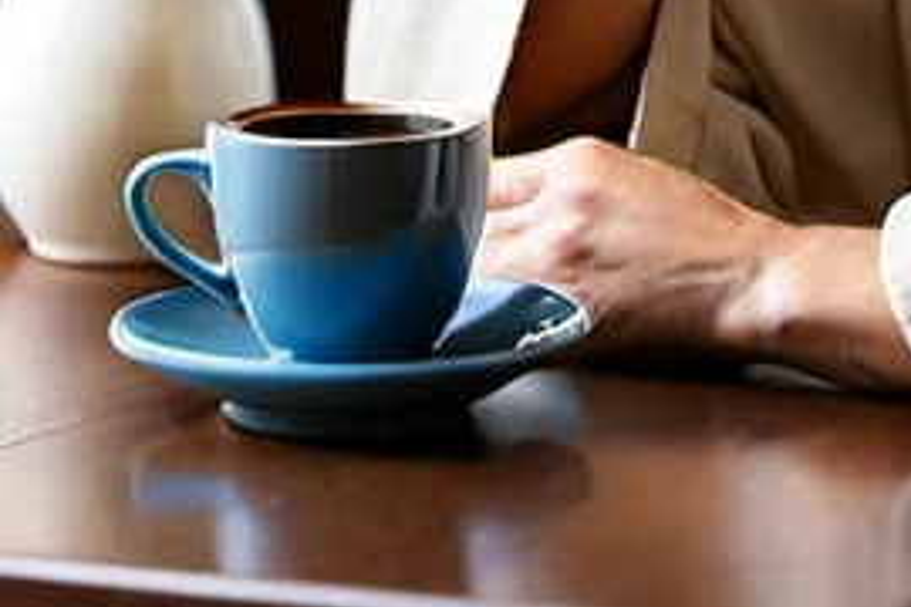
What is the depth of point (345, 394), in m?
1.943
